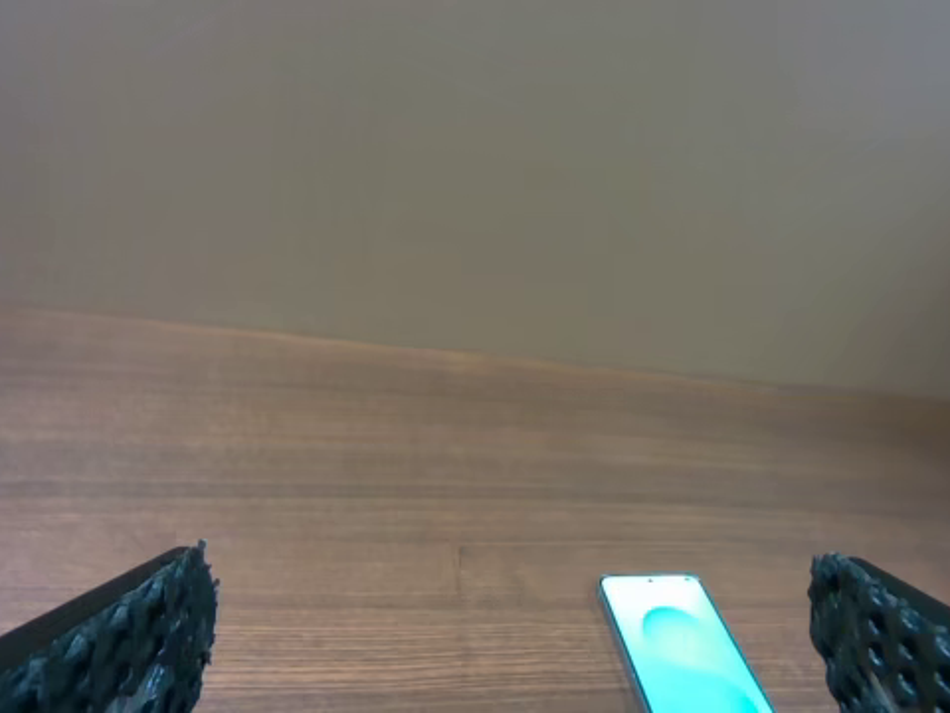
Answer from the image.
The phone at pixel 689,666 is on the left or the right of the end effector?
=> right
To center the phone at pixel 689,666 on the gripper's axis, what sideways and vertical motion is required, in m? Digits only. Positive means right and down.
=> (0.089, 0.230)
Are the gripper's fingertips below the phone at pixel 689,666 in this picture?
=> no
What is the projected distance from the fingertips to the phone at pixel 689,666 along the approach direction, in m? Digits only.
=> 0.167
